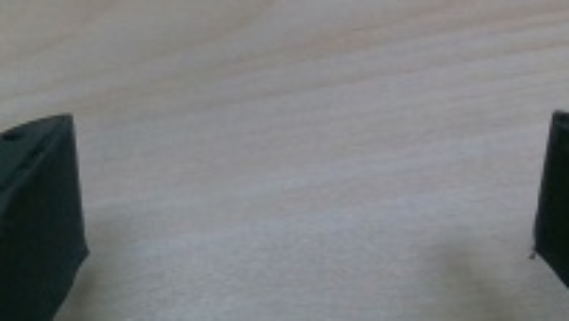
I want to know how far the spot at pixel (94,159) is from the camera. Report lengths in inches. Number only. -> 4.7
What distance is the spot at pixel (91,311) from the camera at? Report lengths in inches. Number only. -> 4.2
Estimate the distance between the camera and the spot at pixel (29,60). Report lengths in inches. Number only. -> 4.9
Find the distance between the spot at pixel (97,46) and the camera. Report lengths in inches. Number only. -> 5.1
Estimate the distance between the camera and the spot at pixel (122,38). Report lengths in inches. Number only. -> 5.1
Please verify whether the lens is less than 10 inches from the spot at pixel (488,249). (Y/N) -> Y
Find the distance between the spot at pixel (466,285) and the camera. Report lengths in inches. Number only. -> 4.5
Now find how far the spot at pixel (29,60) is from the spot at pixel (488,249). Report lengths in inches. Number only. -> 3.9
